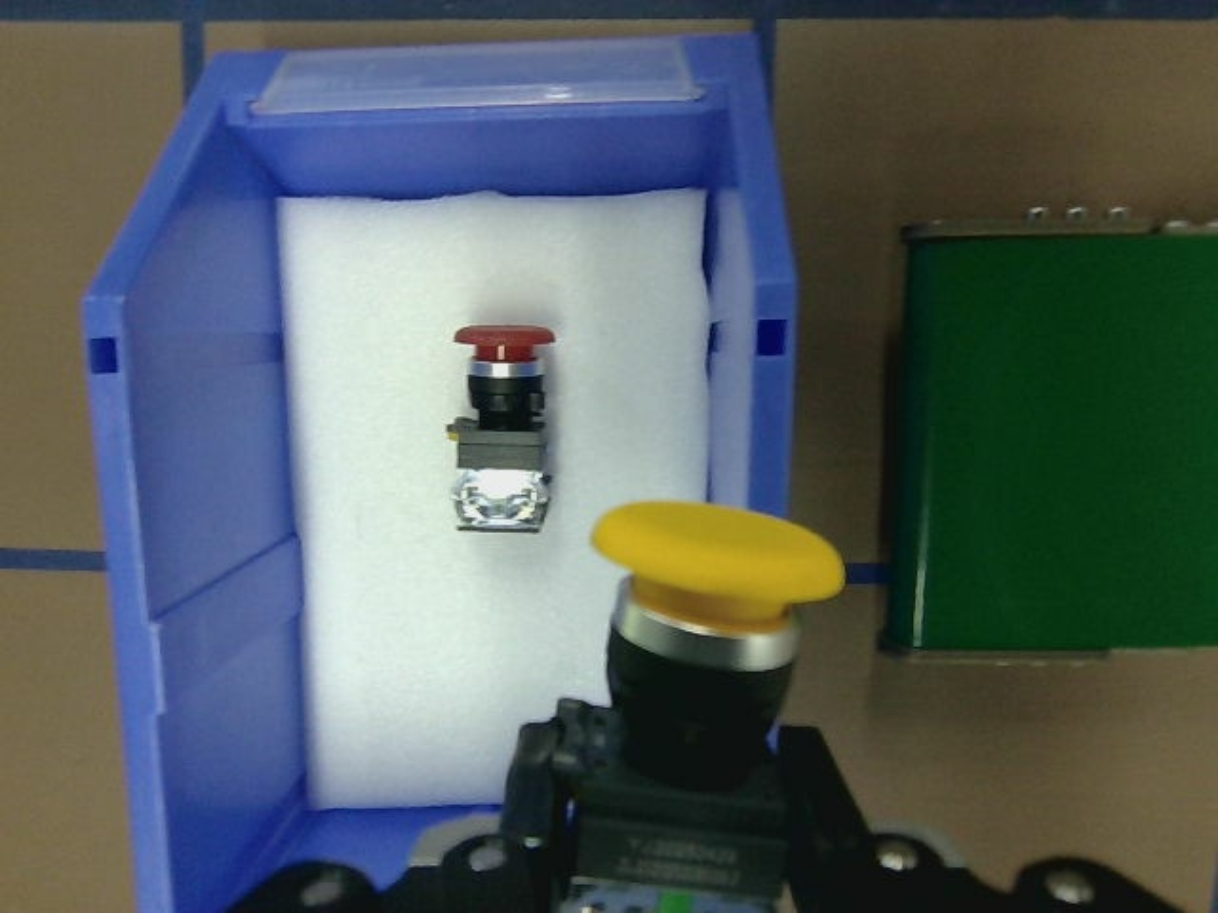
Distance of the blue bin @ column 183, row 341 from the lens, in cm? 28.7
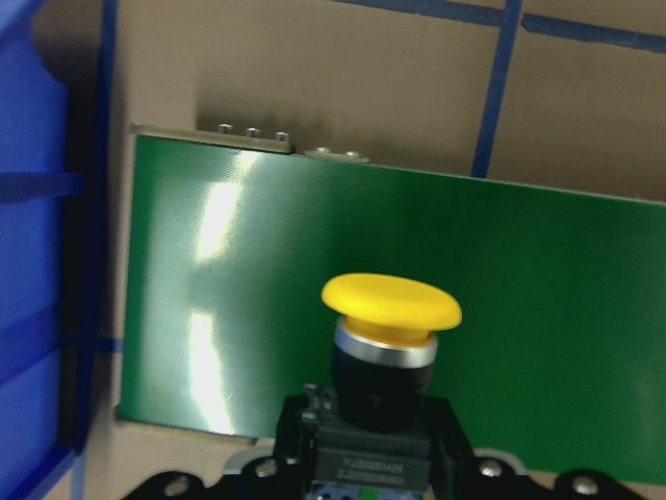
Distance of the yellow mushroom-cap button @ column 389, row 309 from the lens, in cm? 13.6
